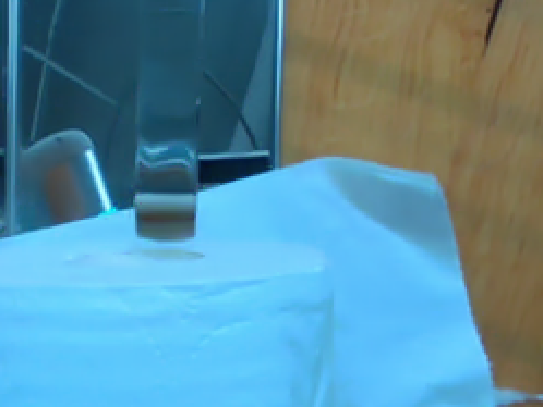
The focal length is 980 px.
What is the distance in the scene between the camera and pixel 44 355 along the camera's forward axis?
0.20 meters

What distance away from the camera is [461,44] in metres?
0.37

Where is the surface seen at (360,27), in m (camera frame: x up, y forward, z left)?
(0.064, 0.363, -0.032)

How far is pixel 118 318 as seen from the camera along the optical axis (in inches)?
8.01

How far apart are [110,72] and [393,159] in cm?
10.8

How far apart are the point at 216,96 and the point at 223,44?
0.061 feet

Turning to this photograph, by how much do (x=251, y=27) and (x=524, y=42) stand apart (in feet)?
0.33

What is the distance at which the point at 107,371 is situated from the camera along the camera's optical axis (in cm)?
20.2

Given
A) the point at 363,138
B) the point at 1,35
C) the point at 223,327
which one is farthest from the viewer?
the point at 363,138

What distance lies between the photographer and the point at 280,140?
35.5cm

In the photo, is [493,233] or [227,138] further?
[493,233]

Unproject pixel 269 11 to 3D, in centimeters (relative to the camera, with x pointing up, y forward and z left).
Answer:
(6.8, 35.1, 0.1)

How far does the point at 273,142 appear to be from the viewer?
352mm

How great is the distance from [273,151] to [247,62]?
0.03 m

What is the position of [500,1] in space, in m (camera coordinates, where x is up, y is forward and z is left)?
(0.074, 0.372, -0.083)

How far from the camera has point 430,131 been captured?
368 millimetres

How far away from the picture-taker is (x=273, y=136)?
352mm

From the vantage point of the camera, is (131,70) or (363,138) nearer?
(131,70)

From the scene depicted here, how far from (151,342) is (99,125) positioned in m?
0.15

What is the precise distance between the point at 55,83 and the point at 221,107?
0.194ft

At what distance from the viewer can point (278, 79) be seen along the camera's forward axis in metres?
0.35

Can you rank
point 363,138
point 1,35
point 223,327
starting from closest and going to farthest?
point 223,327
point 1,35
point 363,138

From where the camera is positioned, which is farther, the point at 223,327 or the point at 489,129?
the point at 489,129
